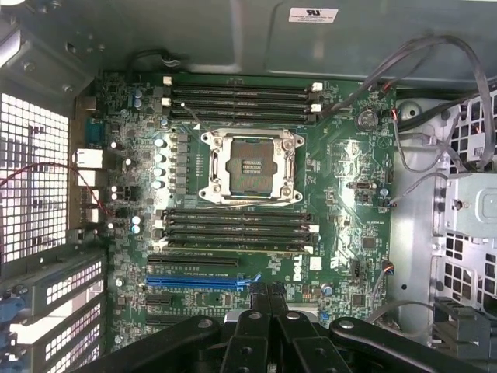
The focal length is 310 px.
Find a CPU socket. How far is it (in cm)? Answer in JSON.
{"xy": [252, 161], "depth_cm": 30.7}
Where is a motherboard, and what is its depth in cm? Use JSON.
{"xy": [237, 189], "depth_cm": 30.7}
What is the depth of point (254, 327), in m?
0.097
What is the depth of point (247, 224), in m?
0.307
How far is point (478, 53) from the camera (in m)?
0.247
